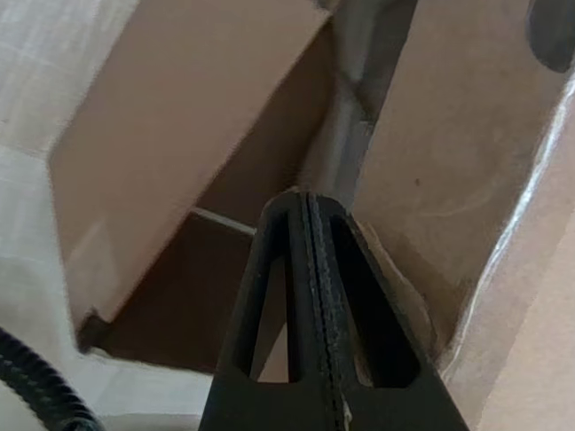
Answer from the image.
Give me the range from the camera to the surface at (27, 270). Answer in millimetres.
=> 333
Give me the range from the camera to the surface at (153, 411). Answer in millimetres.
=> 449
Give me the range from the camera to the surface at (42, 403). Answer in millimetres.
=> 295
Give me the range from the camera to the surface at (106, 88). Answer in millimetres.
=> 259
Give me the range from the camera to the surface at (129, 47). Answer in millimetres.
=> 254
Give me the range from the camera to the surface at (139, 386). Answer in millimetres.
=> 432
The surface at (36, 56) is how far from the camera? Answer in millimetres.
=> 262
